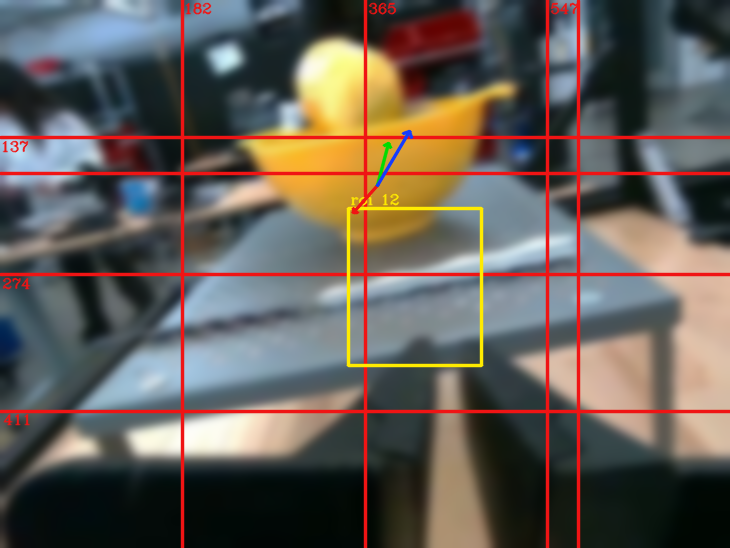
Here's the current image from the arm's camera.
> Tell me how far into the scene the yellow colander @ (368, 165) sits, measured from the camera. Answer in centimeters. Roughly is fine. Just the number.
26
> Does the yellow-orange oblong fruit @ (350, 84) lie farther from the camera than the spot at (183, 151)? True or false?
False.
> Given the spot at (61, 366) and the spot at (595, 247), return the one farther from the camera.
spot at (61, 366)
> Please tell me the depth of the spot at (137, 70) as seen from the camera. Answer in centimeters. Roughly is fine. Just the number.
462
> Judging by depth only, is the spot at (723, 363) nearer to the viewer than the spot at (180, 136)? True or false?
True.
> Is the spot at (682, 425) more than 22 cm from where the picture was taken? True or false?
True.
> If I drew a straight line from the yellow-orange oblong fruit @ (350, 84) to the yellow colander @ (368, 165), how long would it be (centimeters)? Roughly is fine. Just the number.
4
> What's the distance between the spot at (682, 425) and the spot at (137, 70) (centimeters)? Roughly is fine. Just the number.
524
